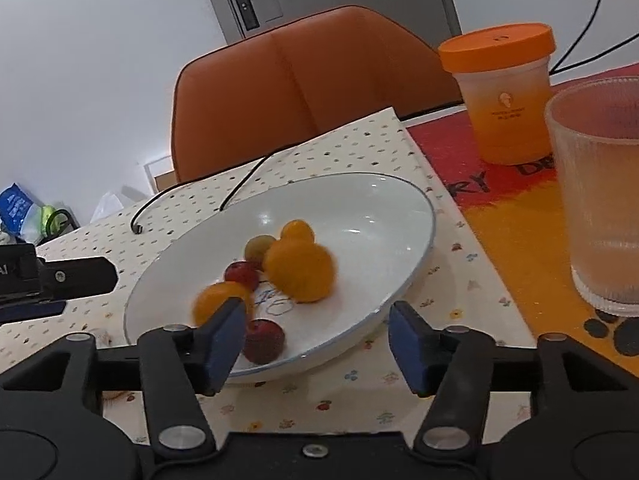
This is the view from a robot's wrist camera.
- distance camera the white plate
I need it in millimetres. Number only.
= 314
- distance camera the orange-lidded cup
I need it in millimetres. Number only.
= 318
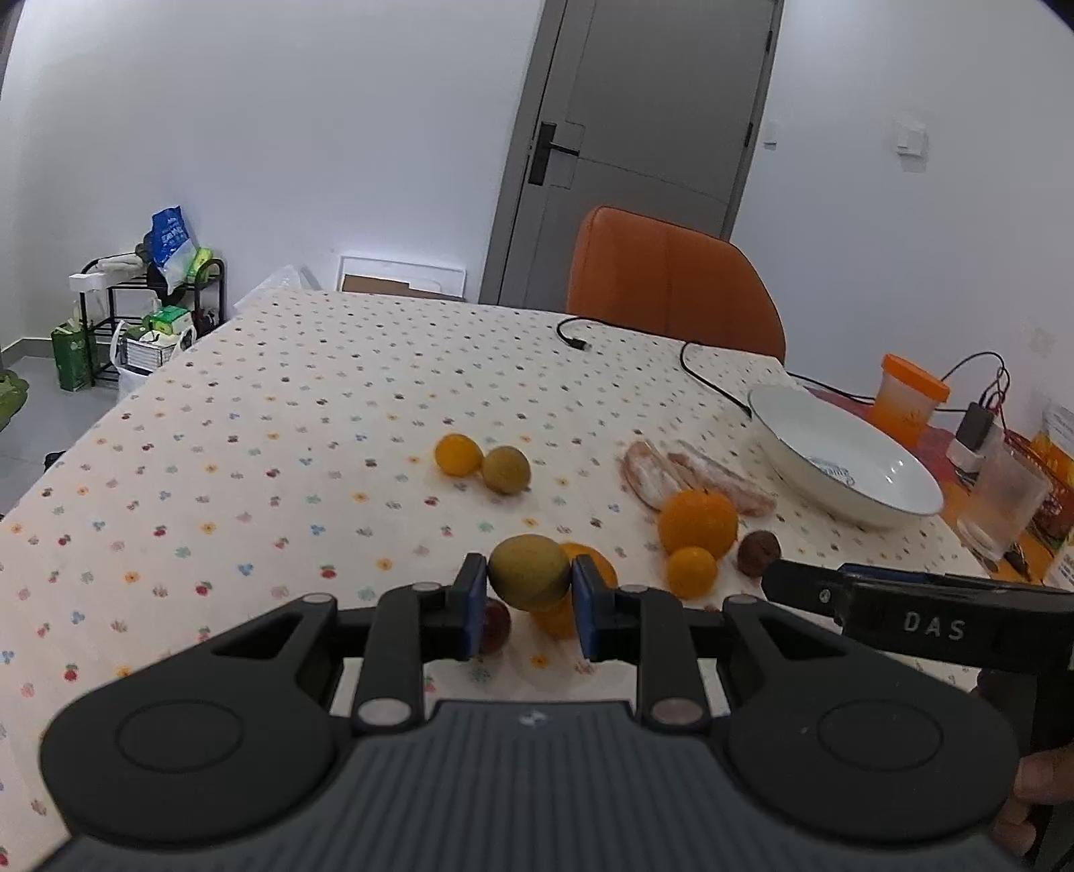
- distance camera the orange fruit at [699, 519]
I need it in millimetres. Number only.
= 248
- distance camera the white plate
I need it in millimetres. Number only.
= 430
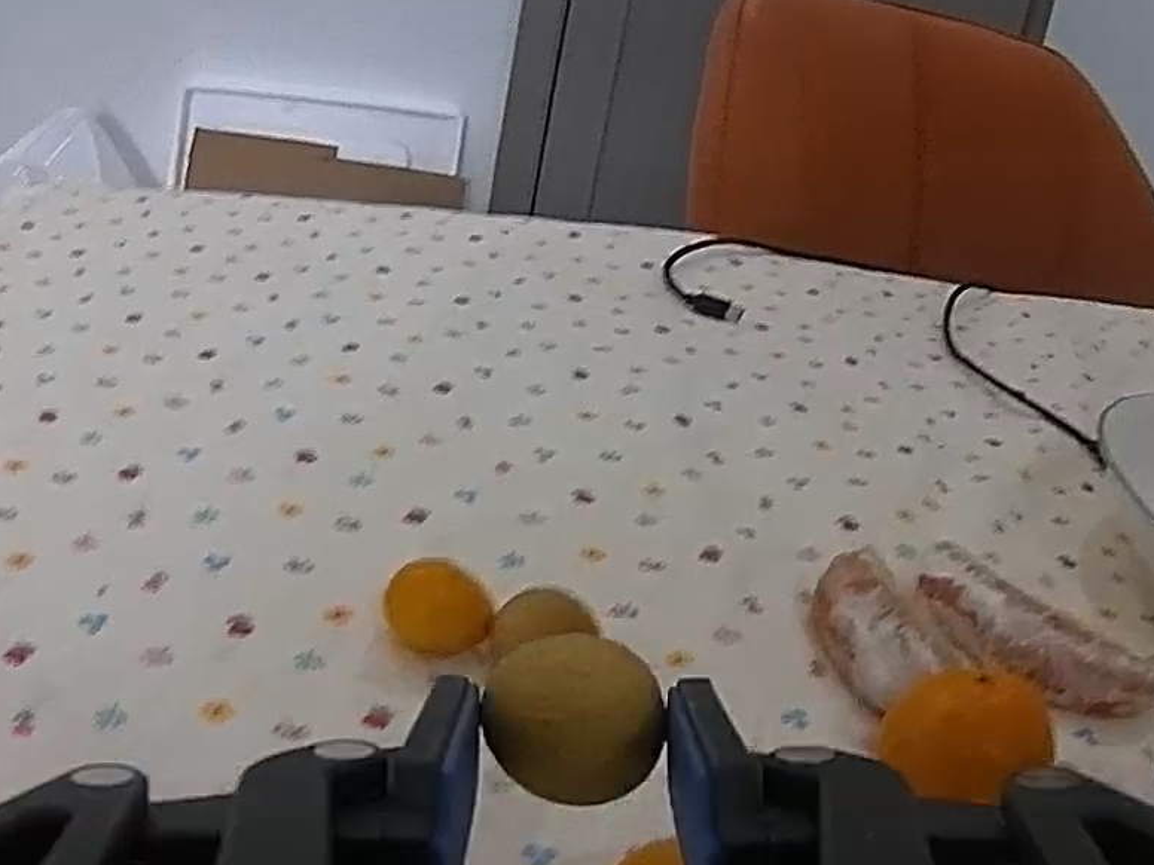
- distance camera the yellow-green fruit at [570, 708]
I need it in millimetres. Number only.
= 139
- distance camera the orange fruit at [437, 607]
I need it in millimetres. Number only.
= 269
